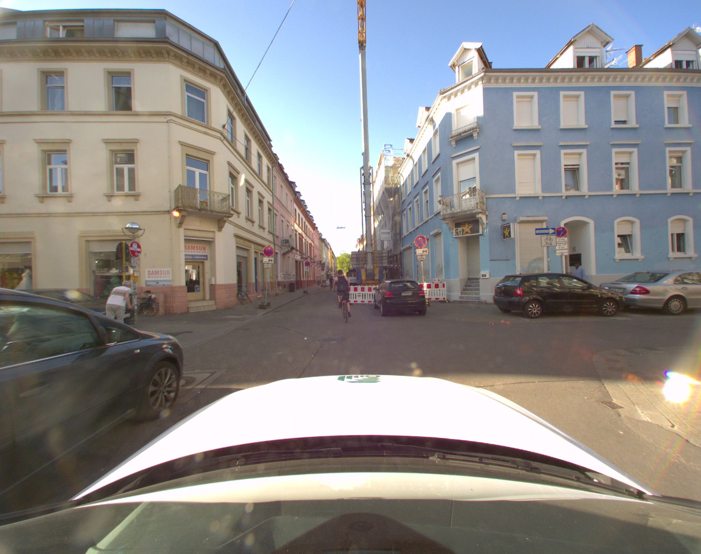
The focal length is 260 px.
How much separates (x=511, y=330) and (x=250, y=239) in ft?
51.4

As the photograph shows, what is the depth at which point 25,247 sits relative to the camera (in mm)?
11979

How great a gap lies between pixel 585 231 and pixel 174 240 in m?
19.9

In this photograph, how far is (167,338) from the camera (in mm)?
3265

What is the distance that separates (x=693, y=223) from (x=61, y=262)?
30.1 m

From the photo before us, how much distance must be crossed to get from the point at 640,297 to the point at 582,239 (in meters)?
5.79

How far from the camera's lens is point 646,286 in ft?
28.2

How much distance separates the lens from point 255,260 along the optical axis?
63.3ft

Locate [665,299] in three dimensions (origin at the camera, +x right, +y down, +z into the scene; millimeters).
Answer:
(10049, 779, 8494)

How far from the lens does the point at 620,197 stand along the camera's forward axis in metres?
12.9

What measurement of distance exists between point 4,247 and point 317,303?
14616 millimetres

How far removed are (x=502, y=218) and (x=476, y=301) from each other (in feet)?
13.6

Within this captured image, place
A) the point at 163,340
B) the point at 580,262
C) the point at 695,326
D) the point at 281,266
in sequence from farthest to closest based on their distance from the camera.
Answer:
1. the point at 281,266
2. the point at 580,262
3. the point at 695,326
4. the point at 163,340

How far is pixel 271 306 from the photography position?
14.7 m

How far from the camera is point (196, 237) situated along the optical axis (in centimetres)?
1281

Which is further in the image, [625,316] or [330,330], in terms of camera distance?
[625,316]

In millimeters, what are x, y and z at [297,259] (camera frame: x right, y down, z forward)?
(-7723, -2198, 35261)

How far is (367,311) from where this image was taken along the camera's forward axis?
12.0 metres

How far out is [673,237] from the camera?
1320 cm

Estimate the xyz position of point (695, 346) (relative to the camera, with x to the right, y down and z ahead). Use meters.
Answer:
(6.40, 1.33, 4.94)

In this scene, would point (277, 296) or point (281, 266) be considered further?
point (281, 266)

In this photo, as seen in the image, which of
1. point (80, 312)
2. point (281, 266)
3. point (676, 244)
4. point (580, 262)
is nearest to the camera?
point (80, 312)
